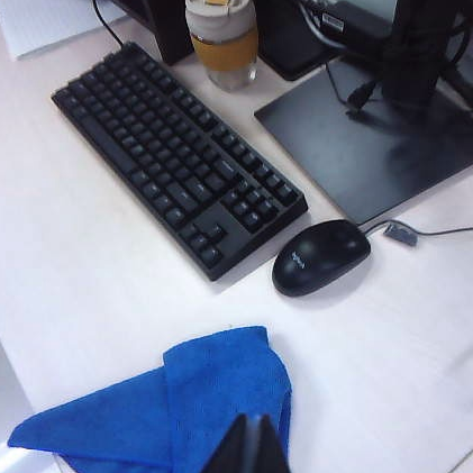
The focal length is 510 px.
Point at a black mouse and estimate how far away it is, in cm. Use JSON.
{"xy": [331, 246], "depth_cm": 52.9}
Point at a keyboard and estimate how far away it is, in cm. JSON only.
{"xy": [211, 190], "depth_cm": 57.2}
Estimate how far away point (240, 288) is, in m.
0.543
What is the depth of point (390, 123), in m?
0.647
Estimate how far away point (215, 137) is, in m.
0.610
